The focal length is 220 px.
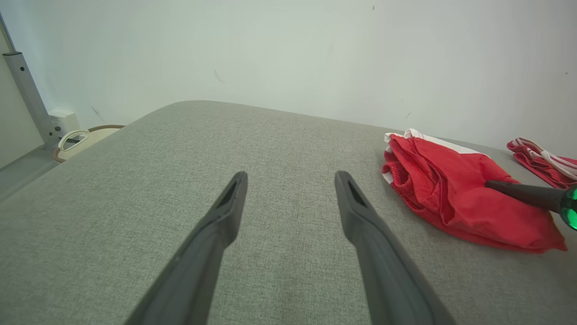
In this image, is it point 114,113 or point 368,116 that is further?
point 114,113

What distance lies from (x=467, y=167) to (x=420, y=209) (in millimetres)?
93

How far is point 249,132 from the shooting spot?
1.148ft

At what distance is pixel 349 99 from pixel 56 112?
968 millimetres

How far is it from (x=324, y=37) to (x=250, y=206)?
1.584ft

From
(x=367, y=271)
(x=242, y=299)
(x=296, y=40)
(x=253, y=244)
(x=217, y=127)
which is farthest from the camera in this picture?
(x=296, y=40)

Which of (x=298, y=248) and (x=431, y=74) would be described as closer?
(x=298, y=248)

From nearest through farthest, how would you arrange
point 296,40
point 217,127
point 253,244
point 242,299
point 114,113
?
point 242,299 → point 253,244 → point 217,127 → point 296,40 → point 114,113

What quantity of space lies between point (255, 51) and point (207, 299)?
60.0cm

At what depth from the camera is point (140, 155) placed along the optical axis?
28.3 cm

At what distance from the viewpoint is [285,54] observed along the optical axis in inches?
22.28

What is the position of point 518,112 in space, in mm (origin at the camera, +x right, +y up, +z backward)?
(631, 121, -567)

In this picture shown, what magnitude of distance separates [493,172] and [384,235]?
0.30m

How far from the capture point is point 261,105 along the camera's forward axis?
636 mm

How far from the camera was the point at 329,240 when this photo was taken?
0.668 ft

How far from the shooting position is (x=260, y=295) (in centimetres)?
16.4

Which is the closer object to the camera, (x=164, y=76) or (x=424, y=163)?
(x=424, y=163)

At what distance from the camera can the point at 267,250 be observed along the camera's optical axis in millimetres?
192

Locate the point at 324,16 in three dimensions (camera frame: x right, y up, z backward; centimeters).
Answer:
(8.9, 33.5, -51.8)

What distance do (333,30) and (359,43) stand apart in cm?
7.3

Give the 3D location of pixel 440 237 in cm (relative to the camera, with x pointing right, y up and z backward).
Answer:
(15.6, -8.3, -21.9)

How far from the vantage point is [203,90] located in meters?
0.63

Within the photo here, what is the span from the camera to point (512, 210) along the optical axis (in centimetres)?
21.7
